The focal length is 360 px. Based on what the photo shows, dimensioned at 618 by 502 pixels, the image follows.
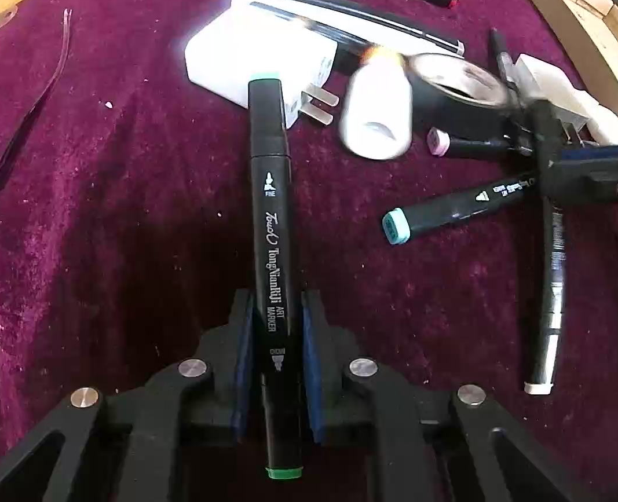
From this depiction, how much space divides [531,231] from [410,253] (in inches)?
3.00

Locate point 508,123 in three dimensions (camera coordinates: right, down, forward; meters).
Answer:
(0.101, -0.060, 0.150)

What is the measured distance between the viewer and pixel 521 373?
137 millimetres

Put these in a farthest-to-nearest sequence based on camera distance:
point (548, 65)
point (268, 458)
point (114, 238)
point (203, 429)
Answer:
point (548, 65) → point (114, 238) → point (268, 458) → point (203, 429)

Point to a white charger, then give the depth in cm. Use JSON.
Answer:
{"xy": [247, 58], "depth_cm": 13.5}

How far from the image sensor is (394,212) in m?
0.137

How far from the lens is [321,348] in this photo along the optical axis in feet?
0.303

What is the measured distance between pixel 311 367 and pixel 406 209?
0.078 meters

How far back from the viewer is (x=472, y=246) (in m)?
0.152

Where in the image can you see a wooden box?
[600, 29]

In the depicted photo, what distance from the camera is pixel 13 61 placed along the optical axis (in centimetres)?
14.5

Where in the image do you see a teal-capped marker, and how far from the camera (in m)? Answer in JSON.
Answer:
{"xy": [456, 208], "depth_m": 0.142}

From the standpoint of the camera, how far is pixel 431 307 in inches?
5.50

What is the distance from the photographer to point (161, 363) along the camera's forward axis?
115 mm

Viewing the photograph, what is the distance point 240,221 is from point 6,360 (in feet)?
0.384

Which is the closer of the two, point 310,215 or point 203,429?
point 203,429

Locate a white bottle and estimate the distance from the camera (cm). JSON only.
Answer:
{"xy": [377, 110], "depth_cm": 13.7}

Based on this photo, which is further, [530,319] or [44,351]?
[530,319]

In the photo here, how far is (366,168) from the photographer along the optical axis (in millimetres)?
155

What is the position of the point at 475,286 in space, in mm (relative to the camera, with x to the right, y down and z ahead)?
(74, 17, 146)

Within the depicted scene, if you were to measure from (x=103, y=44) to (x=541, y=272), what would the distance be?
265mm
